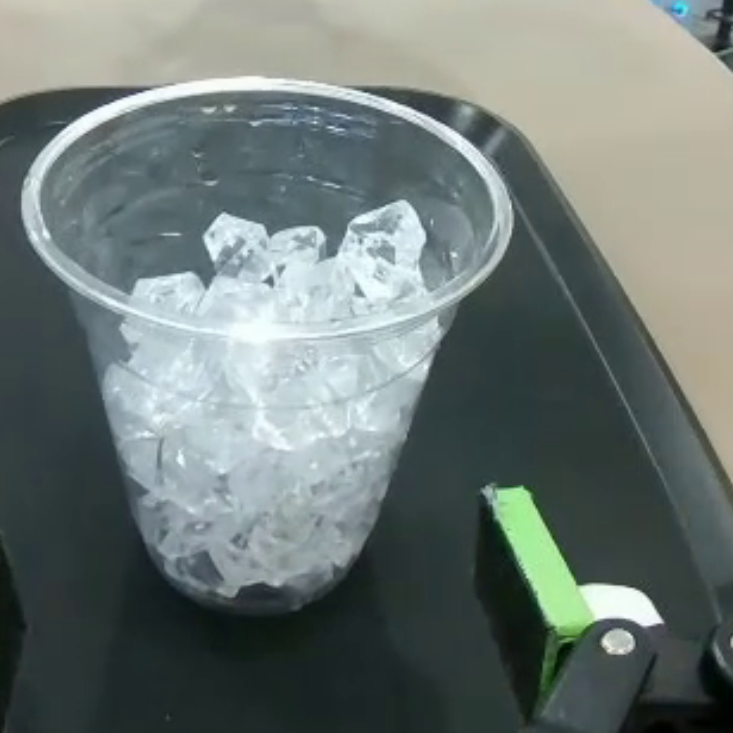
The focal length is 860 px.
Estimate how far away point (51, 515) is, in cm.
22.8
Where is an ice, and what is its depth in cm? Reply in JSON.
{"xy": [236, 243], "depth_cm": 18.9}
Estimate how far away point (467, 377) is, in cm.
27.6
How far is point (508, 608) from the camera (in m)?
0.124
